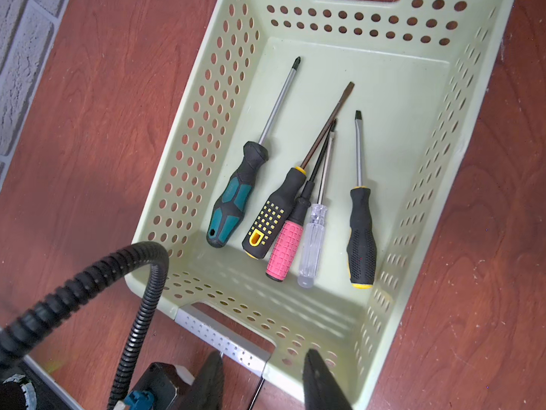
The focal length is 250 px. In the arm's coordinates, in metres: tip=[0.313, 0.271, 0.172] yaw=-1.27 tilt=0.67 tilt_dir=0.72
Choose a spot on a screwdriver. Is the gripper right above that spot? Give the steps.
Screwdriver: at (361, 251)
Going straight down, the gripper lands at: (319, 302)
Offset right in the image: about 0.039 m
Offset up in the image: about 0.045 m
Image right, in the arm's axes = (cos(yaw), sin(yaw)) = (cos(-1.27), sin(-1.27)) = (0.296, -0.955)
Image up, in the arm's axes = (-sin(yaw), cos(yaw)) = (0.955, 0.296)
Move = offset right * image right + offset up * image up = 0.039 * (0.296, -0.955) + 0.045 * (0.955, 0.296) = (0.055, -0.024) m
Goal = tip + move = (0.313, 0.271) + (0.055, -0.024) = (0.368, 0.247) m
Length of the move = sqrt(0.055^2 + (-0.024)^2) = 0.060 m
Lined up (within 0.02 m)? 0.060 >= 0.02, so no
